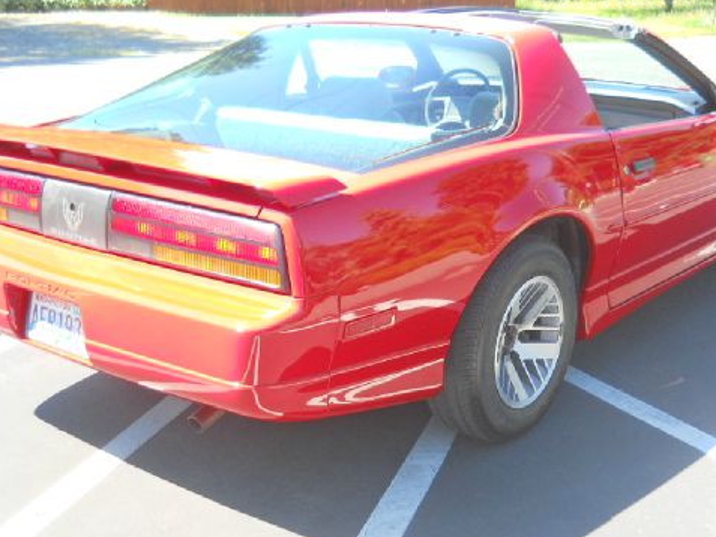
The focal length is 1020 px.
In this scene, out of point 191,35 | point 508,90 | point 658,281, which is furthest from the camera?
point 191,35

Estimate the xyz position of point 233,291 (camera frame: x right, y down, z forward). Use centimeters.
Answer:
(-35, 7, 291)

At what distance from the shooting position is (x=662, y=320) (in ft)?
16.6

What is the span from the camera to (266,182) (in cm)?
280

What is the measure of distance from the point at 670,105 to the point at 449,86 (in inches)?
59.9

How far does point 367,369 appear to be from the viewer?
10.1 feet

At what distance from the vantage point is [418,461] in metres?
3.58

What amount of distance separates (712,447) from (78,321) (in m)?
2.27

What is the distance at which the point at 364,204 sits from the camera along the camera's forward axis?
2.98 meters

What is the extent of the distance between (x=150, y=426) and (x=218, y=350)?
113 centimetres

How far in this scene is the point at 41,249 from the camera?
3317 mm

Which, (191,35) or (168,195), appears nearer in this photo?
(168,195)

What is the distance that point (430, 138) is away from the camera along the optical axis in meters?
3.50

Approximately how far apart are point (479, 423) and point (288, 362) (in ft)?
3.10

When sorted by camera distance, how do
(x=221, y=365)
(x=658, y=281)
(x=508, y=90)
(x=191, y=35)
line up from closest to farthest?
(x=221, y=365) → (x=508, y=90) → (x=658, y=281) → (x=191, y=35)

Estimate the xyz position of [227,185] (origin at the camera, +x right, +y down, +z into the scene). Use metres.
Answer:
(-0.37, -0.24, 2.91)

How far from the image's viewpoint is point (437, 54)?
3942mm

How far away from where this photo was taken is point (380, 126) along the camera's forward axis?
11.9ft

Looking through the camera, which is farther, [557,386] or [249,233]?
[557,386]

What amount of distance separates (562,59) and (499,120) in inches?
17.6

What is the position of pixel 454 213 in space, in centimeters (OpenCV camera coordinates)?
(30, -17, 323)

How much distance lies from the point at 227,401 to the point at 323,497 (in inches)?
24.9

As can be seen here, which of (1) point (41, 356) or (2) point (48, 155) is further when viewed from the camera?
(1) point (41, 356)
